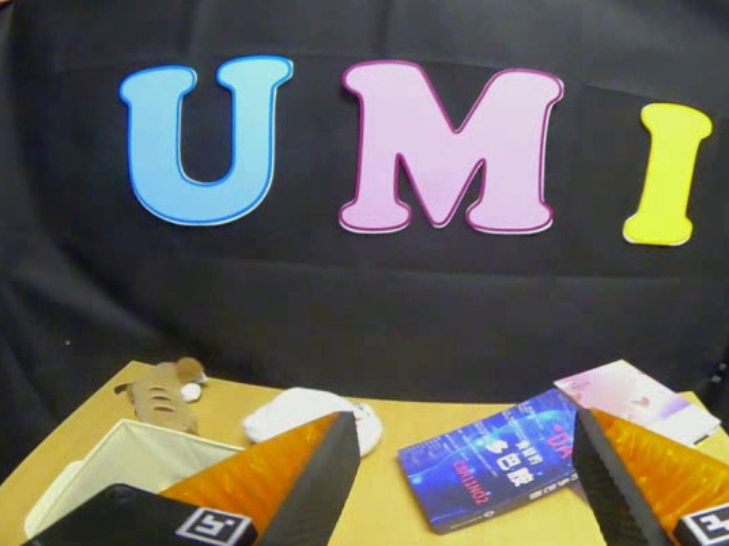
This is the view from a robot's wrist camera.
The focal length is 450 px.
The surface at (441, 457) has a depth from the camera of 56.4 centimeters.
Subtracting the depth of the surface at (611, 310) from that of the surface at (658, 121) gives -15.1 centimeters.
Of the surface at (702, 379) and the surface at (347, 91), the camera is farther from the surface at (702, 379).
